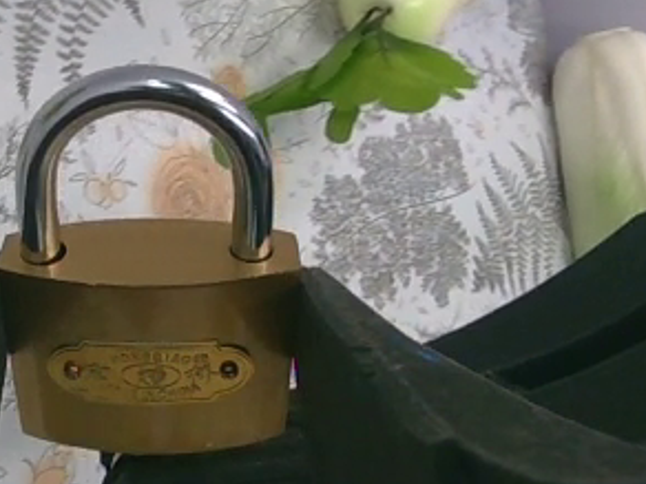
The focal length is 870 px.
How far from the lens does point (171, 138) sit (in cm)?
33.6

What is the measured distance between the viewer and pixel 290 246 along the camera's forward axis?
14.0 centimetres

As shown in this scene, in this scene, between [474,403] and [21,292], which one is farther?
[21,292]

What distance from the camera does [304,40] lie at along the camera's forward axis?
40.9 centimetres

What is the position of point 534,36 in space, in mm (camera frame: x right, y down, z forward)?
(141, -141, 618)

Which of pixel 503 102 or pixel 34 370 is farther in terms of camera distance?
pixel 503 102

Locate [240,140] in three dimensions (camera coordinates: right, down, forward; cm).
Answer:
(-1.2, -1.4, 12.3)

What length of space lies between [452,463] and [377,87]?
0.26 meters

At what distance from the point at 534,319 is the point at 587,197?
447 millimetres

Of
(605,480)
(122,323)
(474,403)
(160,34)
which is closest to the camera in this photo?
(605,480)

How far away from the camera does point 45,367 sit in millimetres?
130

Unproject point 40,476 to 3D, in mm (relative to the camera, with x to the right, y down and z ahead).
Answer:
(-92, 77, 278)

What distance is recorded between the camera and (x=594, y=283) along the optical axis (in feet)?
0.61

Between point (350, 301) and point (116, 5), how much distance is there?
22.9 centimetres

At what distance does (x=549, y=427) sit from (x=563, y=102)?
552 mm

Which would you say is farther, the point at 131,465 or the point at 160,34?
the point at 160,34

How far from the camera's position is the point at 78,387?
0.426 feet

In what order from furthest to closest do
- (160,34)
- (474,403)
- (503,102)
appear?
(503,102) > (160,34) > (474,403)

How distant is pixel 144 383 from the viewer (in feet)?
0.42

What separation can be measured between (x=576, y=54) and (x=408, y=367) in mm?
545

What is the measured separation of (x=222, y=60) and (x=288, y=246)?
9.38 inches

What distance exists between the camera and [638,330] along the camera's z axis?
0.577 feet

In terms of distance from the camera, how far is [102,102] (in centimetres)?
11.9
